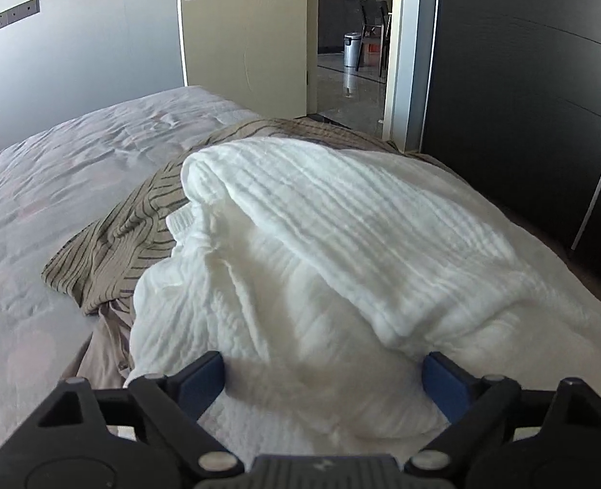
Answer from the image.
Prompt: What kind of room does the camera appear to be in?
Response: a bedroom

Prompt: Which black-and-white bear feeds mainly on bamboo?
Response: the giant panda

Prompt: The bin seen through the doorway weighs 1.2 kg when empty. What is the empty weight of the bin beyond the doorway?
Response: The bin weighs 1.2 kg when empty.

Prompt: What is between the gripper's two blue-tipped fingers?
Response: crinkled white cloth

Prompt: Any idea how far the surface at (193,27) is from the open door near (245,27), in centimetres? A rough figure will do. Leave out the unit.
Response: 29

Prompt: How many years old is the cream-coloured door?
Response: The photo can't show how old the door is, so I can't tell.

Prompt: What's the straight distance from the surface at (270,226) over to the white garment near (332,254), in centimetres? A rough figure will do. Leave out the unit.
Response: 3

